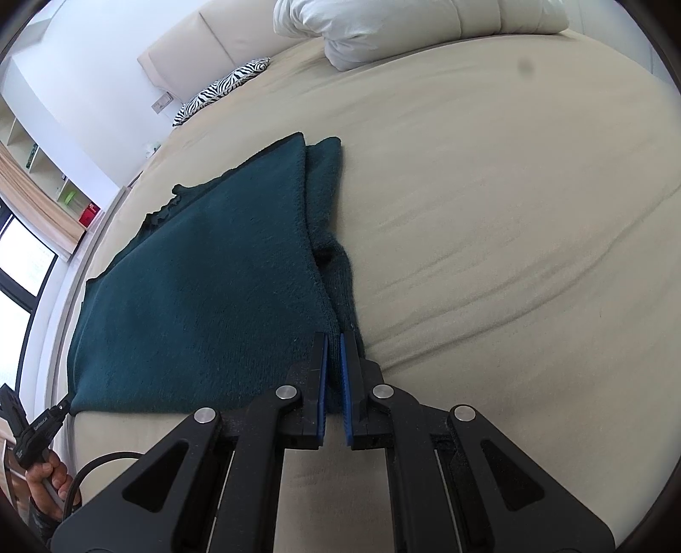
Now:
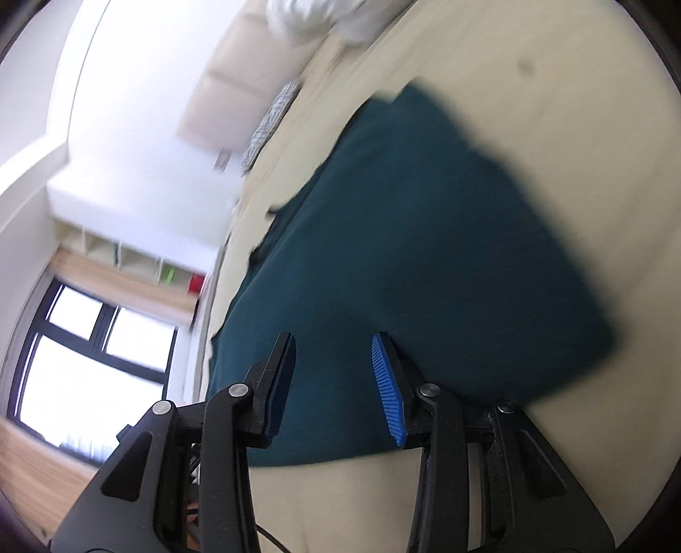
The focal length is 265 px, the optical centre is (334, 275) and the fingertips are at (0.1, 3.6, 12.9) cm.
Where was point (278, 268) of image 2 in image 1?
[165, 246]
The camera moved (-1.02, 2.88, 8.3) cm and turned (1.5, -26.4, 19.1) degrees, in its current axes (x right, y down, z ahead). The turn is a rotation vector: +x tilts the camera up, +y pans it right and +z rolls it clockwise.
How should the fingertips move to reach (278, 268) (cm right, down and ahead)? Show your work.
Match in image 1: (165, 246)
Lens distortion: too large to triangulate
Estimated depth ~ 27.4 cm
Right of the camera = (x - centre x) * depth / focal length = (278 - 334) * 27.4 / 265 = -5.8 cm
Down from the camera = (y - centre y) * depth / focal length = (268 - 275) * 27.4 / 265 = -0.7 cm
From the fingertips = (right, down, depth) - fingertips = (-5.8, -0.7, 27.4) - (0.1, 3.6, 12.9) = (-5.9, -4.3, 14.5) cm
Between the fingers? no
